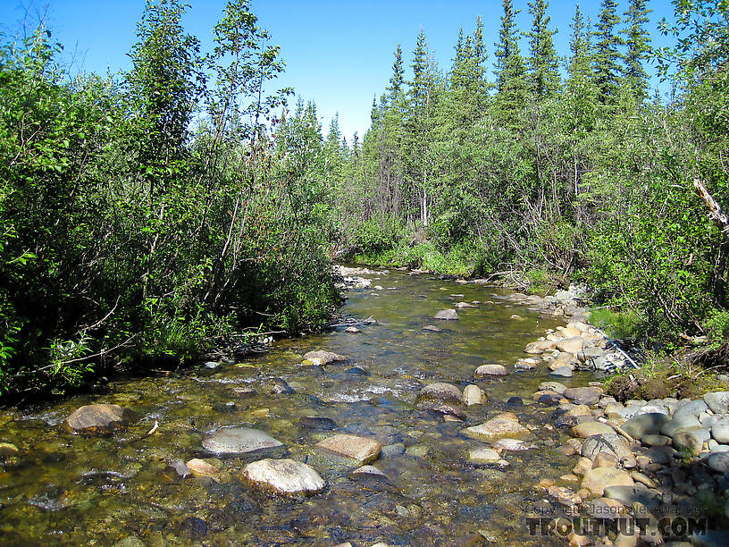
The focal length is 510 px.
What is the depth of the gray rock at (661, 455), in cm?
614.1
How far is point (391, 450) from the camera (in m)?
7.020
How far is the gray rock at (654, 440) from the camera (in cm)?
647.1
